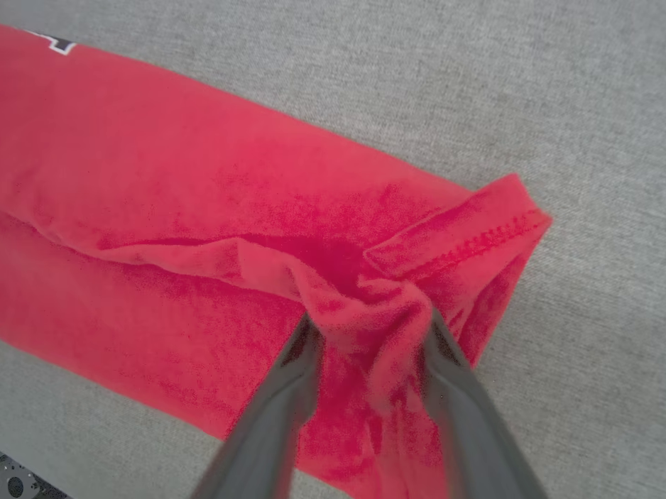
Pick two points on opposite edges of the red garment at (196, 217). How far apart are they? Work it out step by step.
Actual span ≈ 14.1 cm
Endpoints: (141, 401), (233, 96)
Span in pixels = √((233 - 141)² + (401 - 96)²) = 319 px
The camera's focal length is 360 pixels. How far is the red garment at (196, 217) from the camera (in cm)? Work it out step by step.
Distance = focal length × actual span / span in pixels = 360 × 14.1 / 319 = 15.9 cm
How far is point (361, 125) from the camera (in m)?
0.141
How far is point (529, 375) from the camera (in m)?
0.128
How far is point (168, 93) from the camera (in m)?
0.156
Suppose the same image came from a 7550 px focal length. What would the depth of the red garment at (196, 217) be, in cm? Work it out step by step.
Distance = focal length × actual span / span in pixels = 7550 × 14.1 / 319 = 333.7 cm
